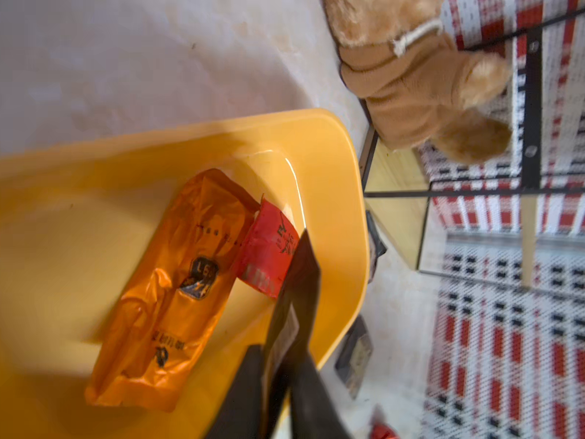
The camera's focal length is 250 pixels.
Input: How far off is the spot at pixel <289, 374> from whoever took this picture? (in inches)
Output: 3
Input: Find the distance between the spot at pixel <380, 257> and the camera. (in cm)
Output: 42
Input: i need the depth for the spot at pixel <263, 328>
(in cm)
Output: 21
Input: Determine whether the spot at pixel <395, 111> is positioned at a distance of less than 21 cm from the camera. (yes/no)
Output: no
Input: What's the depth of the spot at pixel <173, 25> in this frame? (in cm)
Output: 16
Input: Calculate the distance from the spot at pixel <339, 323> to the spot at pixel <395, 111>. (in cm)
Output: 24
